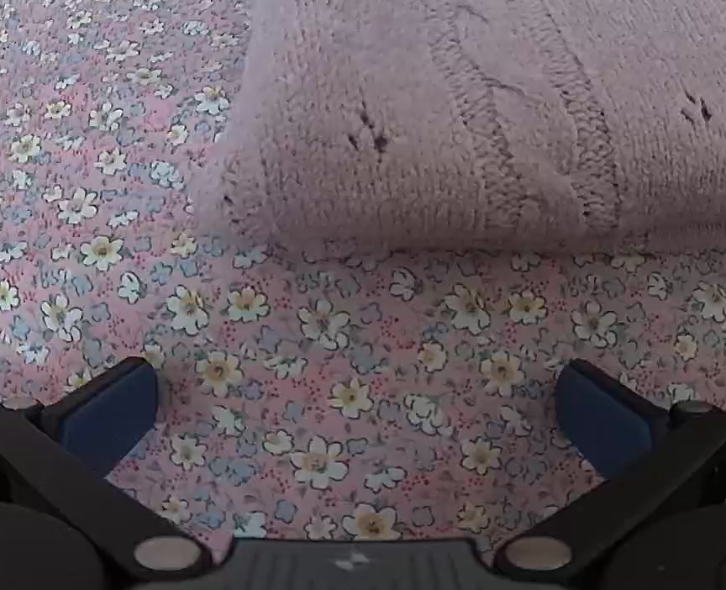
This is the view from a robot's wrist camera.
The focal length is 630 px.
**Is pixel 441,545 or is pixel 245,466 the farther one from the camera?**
pixel 245,466

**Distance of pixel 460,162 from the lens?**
12.1 centimeters

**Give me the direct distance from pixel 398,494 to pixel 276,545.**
7.8 centimeters

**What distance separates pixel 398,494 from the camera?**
13.9 centimeters

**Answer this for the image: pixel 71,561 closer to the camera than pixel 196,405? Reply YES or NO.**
YES

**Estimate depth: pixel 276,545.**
6.5 centimeters

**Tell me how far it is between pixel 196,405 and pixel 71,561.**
9.0 centimeters

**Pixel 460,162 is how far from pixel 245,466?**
8.4 centimeters

